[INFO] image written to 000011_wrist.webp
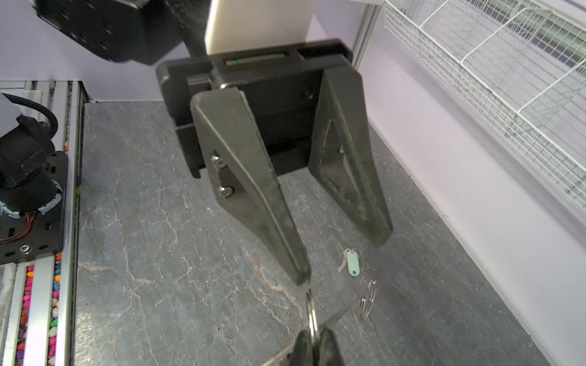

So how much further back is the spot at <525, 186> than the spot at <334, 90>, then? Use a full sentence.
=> Taking the spot at <334, 90> as the reference, the spot at <525, 186> is farther away by 35.1 cm.
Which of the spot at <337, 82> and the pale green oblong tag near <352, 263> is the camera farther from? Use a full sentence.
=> Checking the spot at <337, 82> against the pale green oblong tag near <352, 263>, the farther from the camera turns out to be the pale green oblong tag near <352, 263>.
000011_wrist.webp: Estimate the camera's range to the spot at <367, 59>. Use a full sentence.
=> Relative to the camera, the spot at <367, 59> sits at a depth of 81.5 cm.
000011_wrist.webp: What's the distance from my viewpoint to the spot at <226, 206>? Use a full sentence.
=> From the look of it, the spot at <226, 206> is 14.1 cm from the camera.
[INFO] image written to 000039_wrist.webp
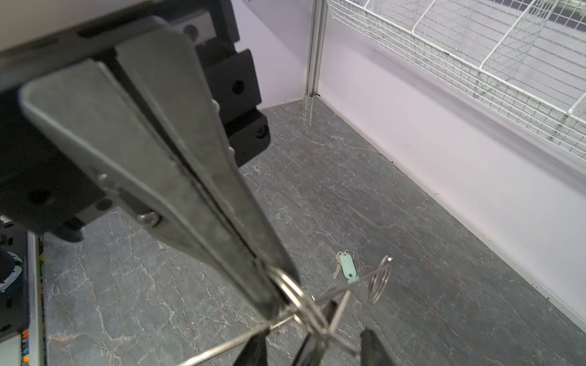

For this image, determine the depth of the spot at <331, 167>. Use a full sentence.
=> The camera is separated from the spot at <331, 167> by 64.3 cm.
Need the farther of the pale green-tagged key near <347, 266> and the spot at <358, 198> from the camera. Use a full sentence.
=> Between the pale green-tagged key near <347, 266> and the spot at <358, 198>, the object deeper in the scene is the spot at <358, 198>.
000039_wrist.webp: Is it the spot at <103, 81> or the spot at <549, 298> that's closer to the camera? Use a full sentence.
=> Between the spot at <103, 81> and the spot at <549, 298>, the one closer to the camera is the spot at <103, 81>.
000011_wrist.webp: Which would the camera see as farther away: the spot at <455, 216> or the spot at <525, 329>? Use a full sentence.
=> When the spot at <455, 216> and the spot at <525, 329> are compared by camera distance, the farther is the spot at <455, 216>.
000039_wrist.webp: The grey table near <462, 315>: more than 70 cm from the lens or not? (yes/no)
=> no
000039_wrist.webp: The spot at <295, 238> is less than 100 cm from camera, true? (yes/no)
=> yes
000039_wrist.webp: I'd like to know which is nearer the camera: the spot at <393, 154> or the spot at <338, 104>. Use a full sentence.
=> Of the spot at <393, 154> and the spot at <338, 104>, the one in front from the camera's view is the spot at <393, 154>.
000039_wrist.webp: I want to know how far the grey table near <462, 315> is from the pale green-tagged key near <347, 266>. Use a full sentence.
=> The direct distance between the grey table near <462, 315> and the pale green-tagged key near <347, 266> works out to 20.6 cm.
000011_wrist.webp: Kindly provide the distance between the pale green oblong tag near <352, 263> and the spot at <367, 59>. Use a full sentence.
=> The Euclidean distance from the pale green oblong tag near <352, 263> to the spot at <367, 59> measures 60.1 cm.
